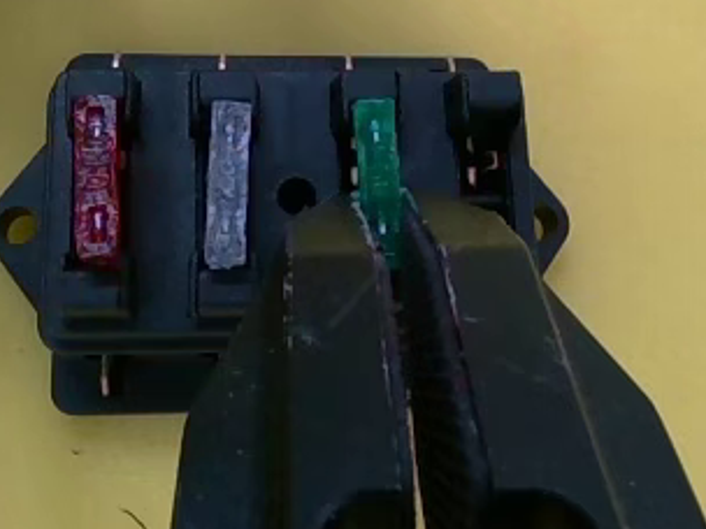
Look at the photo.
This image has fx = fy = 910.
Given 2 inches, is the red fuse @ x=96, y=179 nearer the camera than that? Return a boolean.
False
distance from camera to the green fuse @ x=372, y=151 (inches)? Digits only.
4
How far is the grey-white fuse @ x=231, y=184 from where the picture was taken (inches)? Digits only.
5
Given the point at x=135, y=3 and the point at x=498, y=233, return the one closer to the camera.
point at x=498, y=233
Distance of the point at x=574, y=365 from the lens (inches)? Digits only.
3
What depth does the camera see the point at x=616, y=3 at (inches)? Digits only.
6
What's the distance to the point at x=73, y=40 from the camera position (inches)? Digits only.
5
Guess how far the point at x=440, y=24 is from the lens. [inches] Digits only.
6
